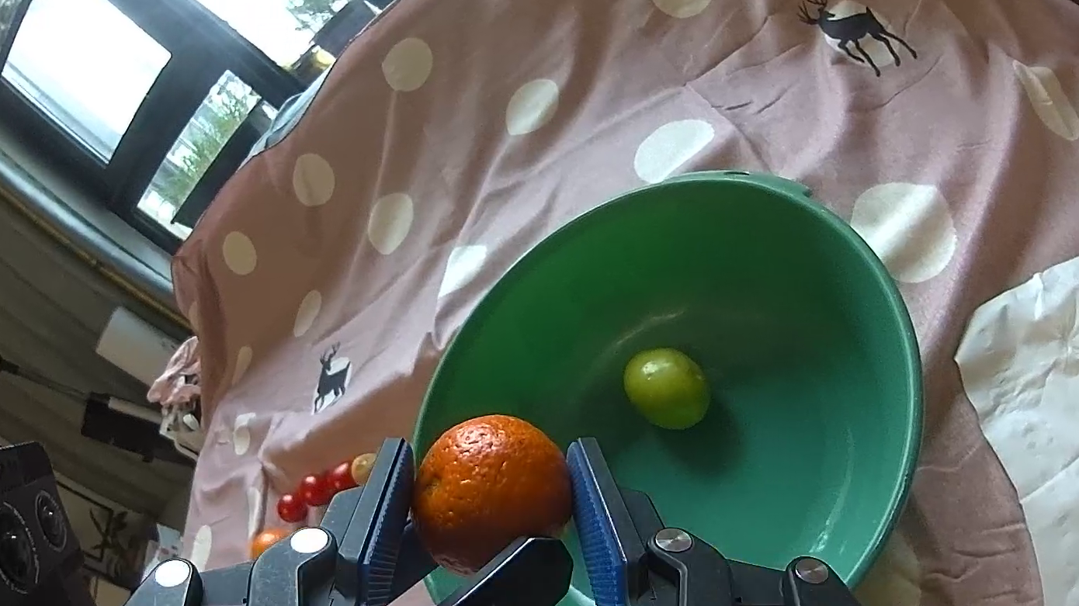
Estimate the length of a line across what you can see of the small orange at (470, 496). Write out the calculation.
Actual span ≈ 3.8 cm
Edges: (416, 521), (562, 454)
Span in pixels = √((562 - 416)² + (521 - 454)²) = 161 px
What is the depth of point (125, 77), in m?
0.938
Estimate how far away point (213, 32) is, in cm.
88.2
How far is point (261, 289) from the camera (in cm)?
67.5
